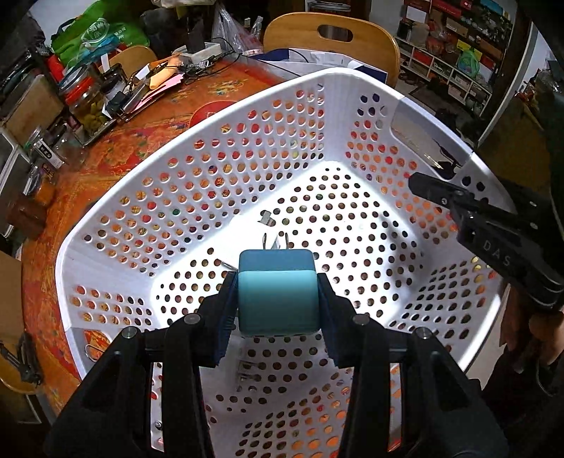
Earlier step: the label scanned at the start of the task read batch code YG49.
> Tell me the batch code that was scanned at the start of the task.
YG49
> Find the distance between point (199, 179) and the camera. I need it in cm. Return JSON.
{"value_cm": 16.8}
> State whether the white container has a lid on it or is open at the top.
It is open at the top.
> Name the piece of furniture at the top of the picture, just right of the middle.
A wooden chair
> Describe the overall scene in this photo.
A large white basket full of small holes sits on a table with a red and orange patterned covering, with black gripper parts reaching over it and a teal block-like object between the lower fingers. Jars and assorted clutter lie on the left, and wooden chairs stand behind the table. A person's hand is partly visible at the right edge.
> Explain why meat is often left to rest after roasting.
Resting lets the juices settle back through the meat, so less runs out when it is carved.
